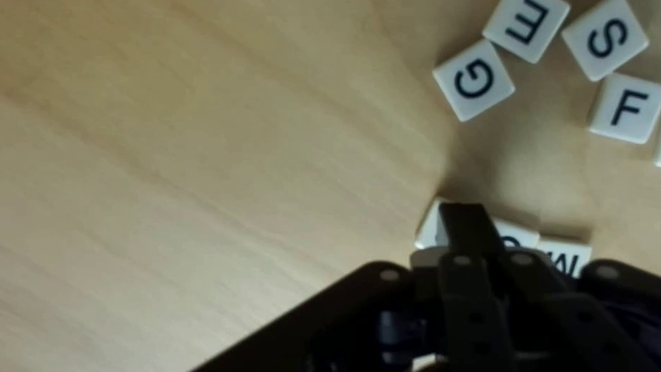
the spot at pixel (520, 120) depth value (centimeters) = 15.7
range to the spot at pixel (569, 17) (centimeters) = 14.5
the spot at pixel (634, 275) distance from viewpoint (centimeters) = 11.4
